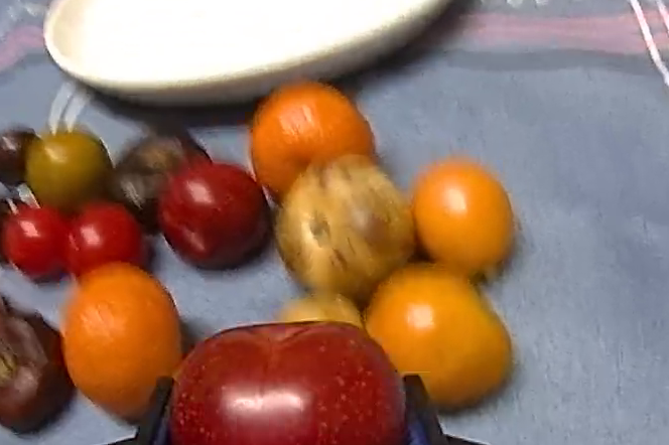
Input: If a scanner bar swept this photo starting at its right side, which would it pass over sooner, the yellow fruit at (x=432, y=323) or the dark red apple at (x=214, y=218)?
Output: the yellow fruit
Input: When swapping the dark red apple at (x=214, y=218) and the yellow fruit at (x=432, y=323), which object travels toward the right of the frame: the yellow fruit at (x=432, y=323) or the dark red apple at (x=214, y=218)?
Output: the dark red apple
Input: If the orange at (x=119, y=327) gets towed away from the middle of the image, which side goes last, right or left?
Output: right
